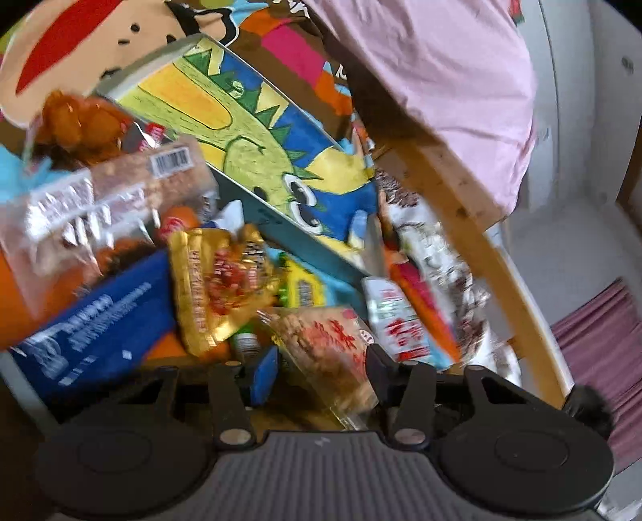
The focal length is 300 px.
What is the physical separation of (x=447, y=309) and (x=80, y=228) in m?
0.442

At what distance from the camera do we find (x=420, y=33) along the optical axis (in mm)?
471

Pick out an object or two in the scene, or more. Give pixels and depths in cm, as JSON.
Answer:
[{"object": "shiny gold foil packet", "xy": [216, 289], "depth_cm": 14.9}]

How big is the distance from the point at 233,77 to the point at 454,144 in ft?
1.929

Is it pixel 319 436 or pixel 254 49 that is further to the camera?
pixel 254 49

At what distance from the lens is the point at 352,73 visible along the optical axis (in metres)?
0.697

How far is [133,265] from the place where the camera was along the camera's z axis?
0.364 ft

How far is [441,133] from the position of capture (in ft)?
2.137

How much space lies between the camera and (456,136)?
0.661m

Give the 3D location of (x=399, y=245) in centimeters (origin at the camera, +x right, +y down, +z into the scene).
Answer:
(12.0, -5.2, 45.1)

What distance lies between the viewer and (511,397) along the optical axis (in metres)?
0.073

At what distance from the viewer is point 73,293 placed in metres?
0.084

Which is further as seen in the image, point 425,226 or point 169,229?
point 425,226

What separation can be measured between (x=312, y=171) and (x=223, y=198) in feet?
0.705

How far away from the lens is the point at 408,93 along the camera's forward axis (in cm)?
59.3

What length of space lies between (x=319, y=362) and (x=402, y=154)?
2.363 feet

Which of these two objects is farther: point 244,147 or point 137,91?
point 244,147

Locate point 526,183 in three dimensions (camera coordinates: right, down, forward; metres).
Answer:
(1.268, -0.592, 1.470)
